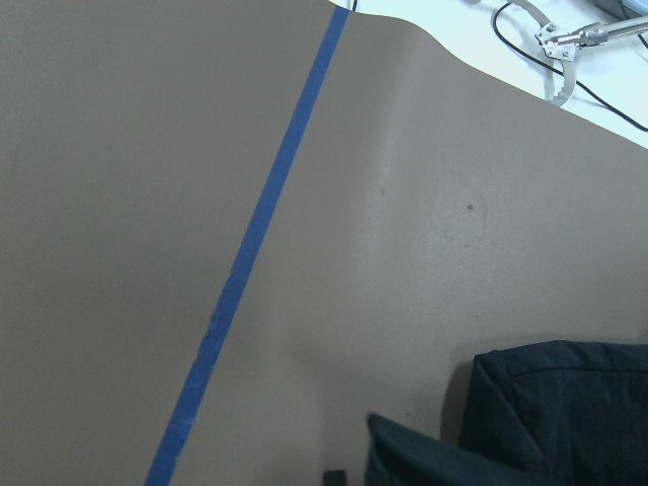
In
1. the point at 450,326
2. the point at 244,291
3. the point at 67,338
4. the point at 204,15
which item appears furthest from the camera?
the point at 204,15

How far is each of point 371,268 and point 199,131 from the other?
0.410 feet

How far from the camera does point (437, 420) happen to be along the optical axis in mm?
247

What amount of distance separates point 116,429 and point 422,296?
0.169m

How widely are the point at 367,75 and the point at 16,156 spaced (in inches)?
8.33

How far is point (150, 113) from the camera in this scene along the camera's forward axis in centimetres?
26.4

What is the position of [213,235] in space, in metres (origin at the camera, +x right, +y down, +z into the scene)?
(-0.059, -0.005, 0.249)

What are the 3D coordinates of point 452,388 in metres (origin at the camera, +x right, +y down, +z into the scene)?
(0.069, 0.077, 0.256)

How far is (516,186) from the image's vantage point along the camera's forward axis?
0.318m

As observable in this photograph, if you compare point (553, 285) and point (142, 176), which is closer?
point (142, 176)

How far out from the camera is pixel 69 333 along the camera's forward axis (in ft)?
0.703

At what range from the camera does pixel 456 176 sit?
0.307 meters

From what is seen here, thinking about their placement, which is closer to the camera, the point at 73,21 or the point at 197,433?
the point at 197,433

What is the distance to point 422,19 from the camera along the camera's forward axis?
50.9 centimetres

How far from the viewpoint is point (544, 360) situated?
0.880ft

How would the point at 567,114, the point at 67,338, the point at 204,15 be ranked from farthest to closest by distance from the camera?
the point at 567,114 > the point at 204,15 > the point at 67,338

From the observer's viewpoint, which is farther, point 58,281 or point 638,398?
point 638,398

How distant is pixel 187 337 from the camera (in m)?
0.227

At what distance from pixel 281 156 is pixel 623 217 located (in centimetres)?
24.7

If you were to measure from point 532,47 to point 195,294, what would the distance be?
49.9 centimetres

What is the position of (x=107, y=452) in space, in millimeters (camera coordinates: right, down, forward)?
(-93, 89, 202)

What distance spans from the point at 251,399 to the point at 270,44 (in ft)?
0.716

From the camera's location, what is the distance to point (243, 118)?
0.279 metres
